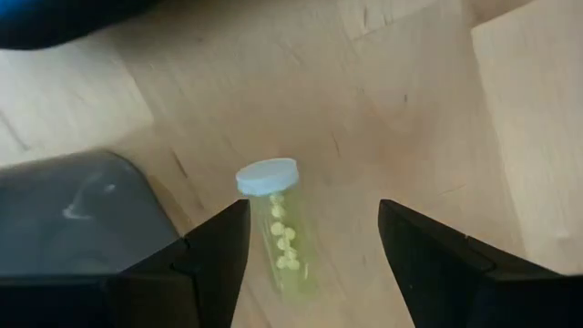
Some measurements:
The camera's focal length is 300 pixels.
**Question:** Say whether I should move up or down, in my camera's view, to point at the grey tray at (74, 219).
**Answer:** down

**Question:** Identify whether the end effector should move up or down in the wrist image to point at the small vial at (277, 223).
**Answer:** down

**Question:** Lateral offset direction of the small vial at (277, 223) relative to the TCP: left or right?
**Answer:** left

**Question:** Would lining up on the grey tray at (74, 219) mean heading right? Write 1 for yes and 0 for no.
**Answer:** 0

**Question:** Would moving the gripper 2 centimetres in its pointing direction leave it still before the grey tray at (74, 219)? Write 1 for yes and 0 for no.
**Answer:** 1

